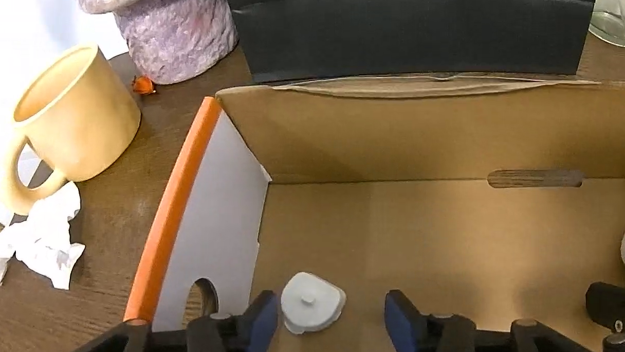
1. When shrinking the frame from the left edge only, which survives the crop longest, the yellow mug at <77, 116> or the small white plastic cap at <312, 302>?
The small white plastic cap.
2. For a viewer looking at a mirror reflection of this photo, which item sits on the left-hand side, the small white plastic cap at <312, 302> or the yellow mug at <77, 116>?
The small white plastic cap.
